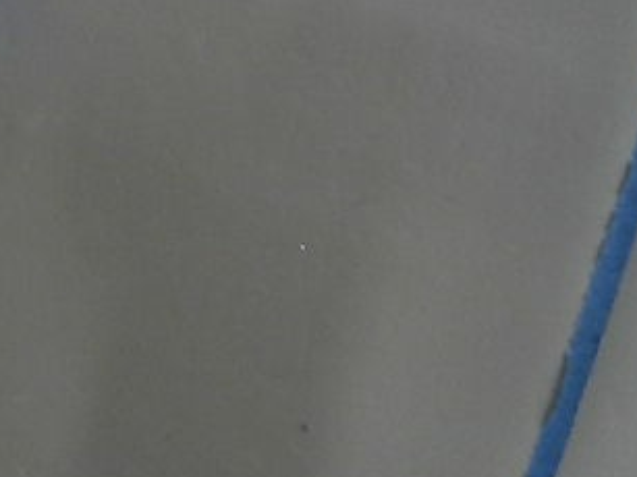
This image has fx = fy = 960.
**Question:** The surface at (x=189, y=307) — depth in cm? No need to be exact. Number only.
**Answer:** 37

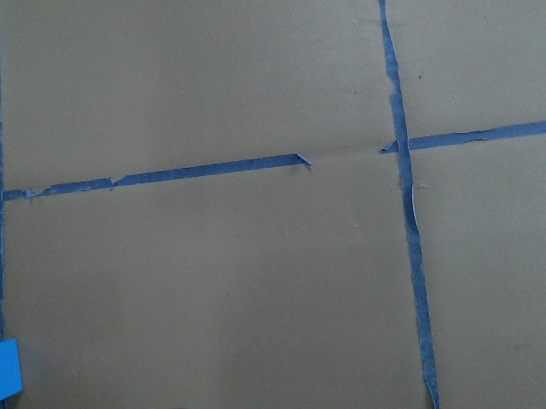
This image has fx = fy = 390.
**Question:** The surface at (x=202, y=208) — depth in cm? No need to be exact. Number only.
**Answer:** 36

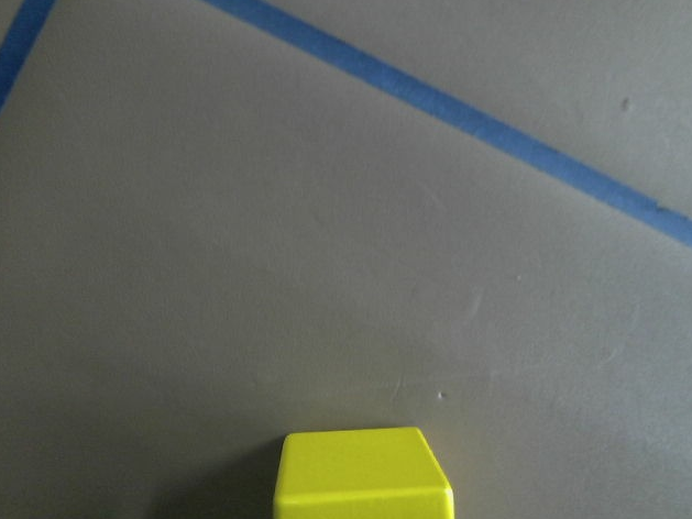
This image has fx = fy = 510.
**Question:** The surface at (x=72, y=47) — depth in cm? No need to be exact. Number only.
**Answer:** 18

